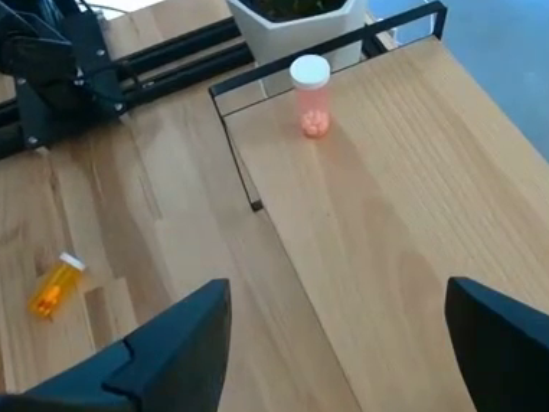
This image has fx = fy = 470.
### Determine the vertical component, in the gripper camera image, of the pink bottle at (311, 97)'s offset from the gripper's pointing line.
Up 0.019 m.

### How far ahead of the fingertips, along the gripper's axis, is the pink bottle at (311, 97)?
Approx. 0.235 m.

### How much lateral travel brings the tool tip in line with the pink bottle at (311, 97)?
Left 0.004 m.

